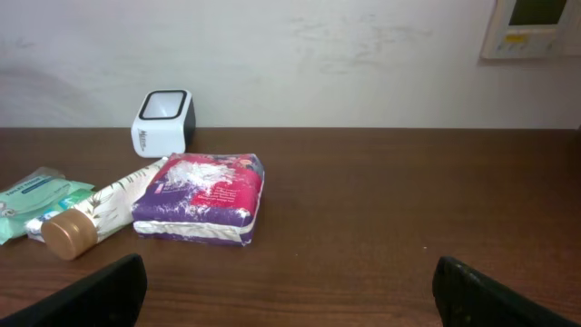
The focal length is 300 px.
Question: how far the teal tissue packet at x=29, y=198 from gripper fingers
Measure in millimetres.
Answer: 392 millimetres

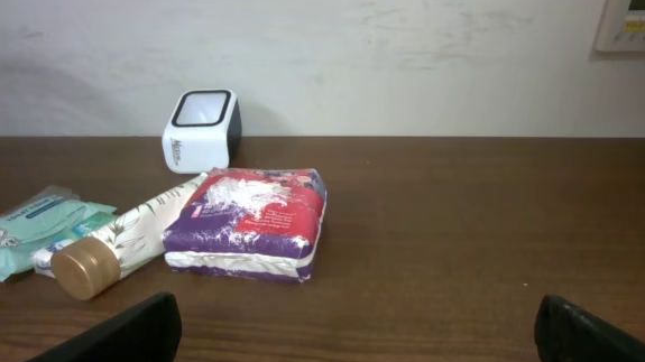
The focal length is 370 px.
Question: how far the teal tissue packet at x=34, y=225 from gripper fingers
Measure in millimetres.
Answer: 391 millimetres

